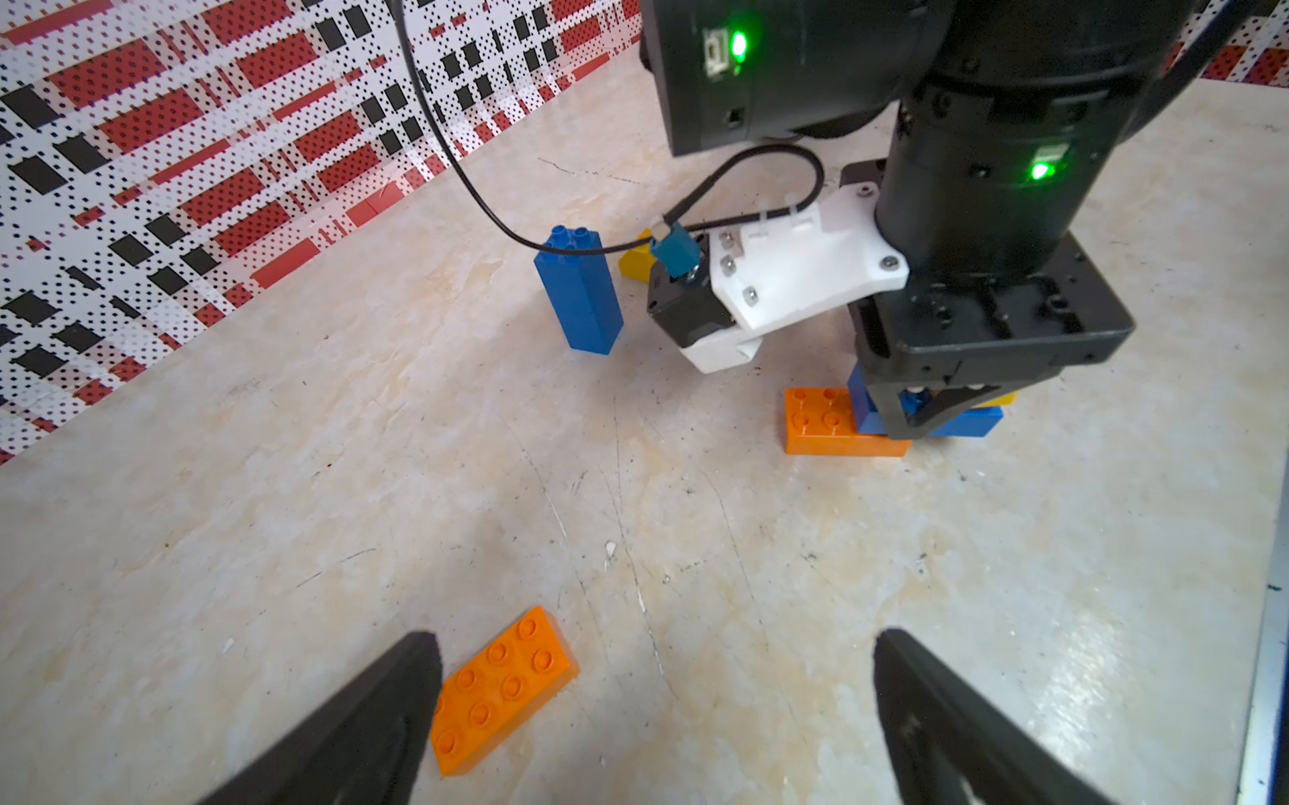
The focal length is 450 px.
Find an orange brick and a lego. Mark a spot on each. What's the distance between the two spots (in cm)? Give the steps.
Orange brick: at (821, 414), depth ~ 25.1 cm
Lego: at (517, 675), depth ~ 19.9 cm
Gap across the image ~ 18.6 cm
Depth gap = 25.1 - 19.9 = 5.2 cm
Total distance = sqrt(gap across the image**2 + depth gap**2) = sqrt(18.6**2 + 5.2**2) = 19.3 cm
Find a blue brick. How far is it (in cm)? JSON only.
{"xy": [987, 420], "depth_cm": 22.2}
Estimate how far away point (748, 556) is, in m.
0.23
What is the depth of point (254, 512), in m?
0.30
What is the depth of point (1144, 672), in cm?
18.2
